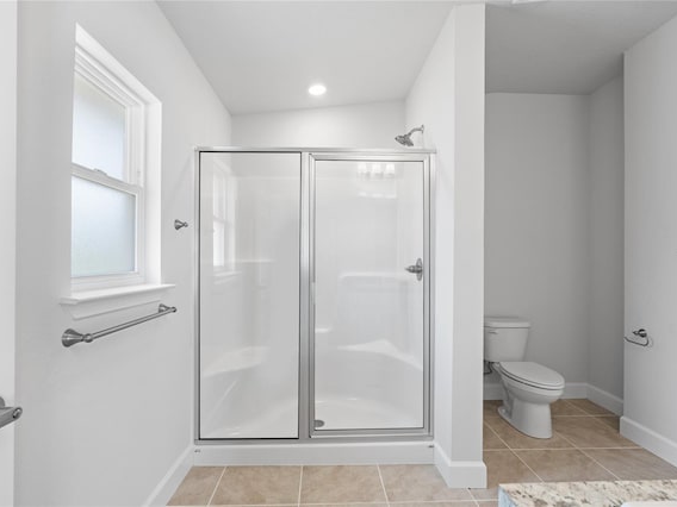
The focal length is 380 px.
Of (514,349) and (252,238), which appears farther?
(514,349)

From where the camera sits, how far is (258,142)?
131 inches

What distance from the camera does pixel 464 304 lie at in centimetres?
200

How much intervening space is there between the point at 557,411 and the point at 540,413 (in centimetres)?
57

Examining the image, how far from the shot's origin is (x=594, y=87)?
309 cm

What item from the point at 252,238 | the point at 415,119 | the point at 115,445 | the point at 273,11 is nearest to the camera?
the point at 115,445

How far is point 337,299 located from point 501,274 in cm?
162

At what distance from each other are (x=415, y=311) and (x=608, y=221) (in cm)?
190

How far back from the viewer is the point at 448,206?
208cm

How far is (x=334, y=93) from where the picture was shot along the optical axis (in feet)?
9.98

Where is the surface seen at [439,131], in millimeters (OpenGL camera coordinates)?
(590, 716, -2250)

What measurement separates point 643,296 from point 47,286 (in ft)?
10.0

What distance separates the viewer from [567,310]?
127 inches

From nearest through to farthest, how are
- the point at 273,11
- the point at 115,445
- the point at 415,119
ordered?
the point at 115,445, the point at 273,11, the point at 415,119

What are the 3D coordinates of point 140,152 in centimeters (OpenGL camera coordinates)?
(-92, 47, -177)

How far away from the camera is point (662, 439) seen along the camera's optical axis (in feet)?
7.39

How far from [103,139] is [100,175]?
186mm

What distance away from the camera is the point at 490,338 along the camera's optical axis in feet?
9.75

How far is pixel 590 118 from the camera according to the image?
3.21 metres

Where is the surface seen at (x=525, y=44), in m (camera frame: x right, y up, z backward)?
(1.20, 1.34, -2.46)

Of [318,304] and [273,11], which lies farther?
[318,304]

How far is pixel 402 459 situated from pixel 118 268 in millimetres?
1834
